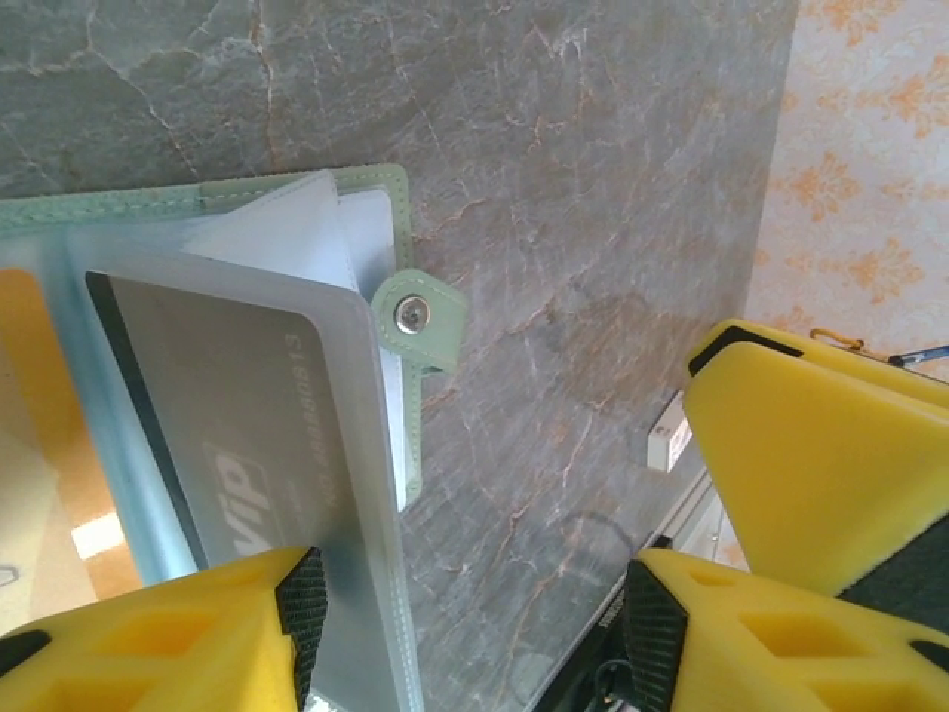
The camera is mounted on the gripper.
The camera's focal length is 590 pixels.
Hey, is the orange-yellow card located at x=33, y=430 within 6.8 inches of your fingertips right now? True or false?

true

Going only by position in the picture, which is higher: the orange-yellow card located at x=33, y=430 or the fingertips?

the orange-yellow card located at x=33, y=430

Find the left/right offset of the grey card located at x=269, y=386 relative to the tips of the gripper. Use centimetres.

2.8 centimetres left

